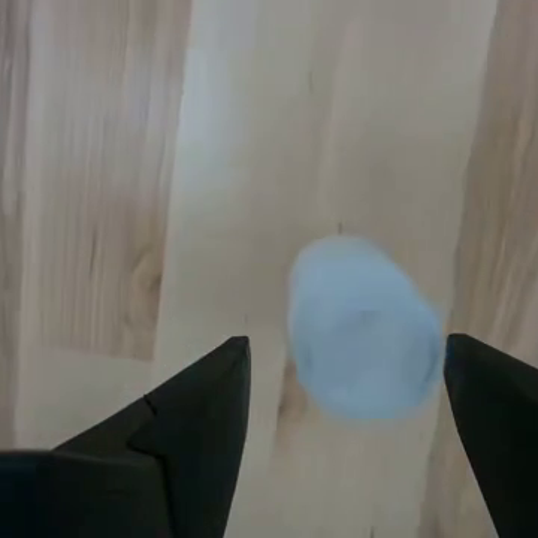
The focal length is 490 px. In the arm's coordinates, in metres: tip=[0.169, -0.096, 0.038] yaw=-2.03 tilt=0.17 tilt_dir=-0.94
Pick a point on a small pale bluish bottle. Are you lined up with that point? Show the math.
Small pale bluish bottle: pixel (366, 342)
Spot straight below the gripper: (348, 358)
Error right in the image ≈ 0.002 m
Error up in the image ≈ 0.008 m
Image right, in the arm's axes = (cos(yaw), sin(yaw)) = (cos(-2.03), sin(-2.03)) = (-0.443, -0.896)
Image up, in the arm's axes = (-sin(yaw), cos(yaw)) = (0.896, -0.443)
Move = error right * image right + error up * image up = 0.002 * (-0.443, -0.896) + 0.008 * (0.896, -0.443) = (0.006, -0.005) m
Target = tip + move = (0.169, -0.096) + (0.006, -0.005) = (0.175, -0.101) m
Distance to move = sqrt(0.006^2 + (-0.005)^2) = 0.008 m
Lined up (within 0.02 m)? 0.008 < 0.02, so yes
